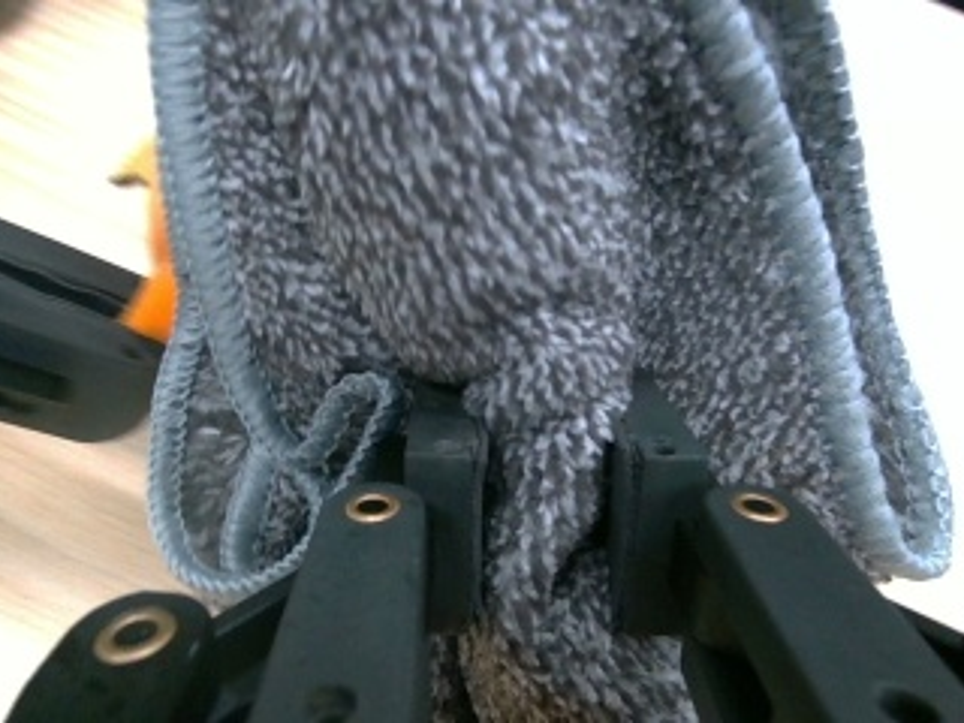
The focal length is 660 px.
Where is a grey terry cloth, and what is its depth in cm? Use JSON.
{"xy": [516, 197], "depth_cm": 6.9}
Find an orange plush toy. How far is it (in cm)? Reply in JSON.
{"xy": [149, 314], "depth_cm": 10.2}
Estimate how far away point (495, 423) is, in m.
0.077
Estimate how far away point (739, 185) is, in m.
0.082
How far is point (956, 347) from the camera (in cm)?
21.9
